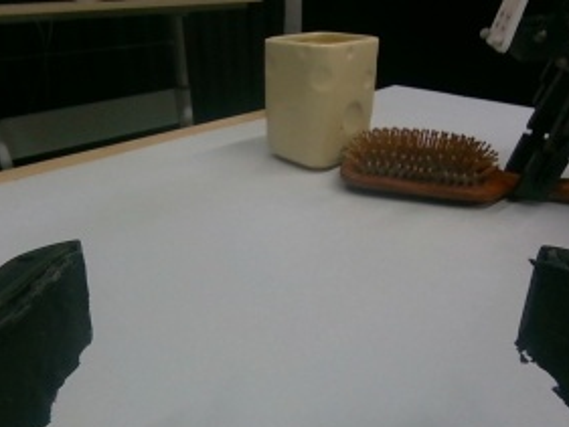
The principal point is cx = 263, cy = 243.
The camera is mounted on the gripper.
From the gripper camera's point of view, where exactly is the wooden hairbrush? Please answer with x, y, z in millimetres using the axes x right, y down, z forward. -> (122, -63, 343)
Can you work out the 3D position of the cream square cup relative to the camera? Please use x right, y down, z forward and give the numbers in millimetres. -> (48, -149, 363)
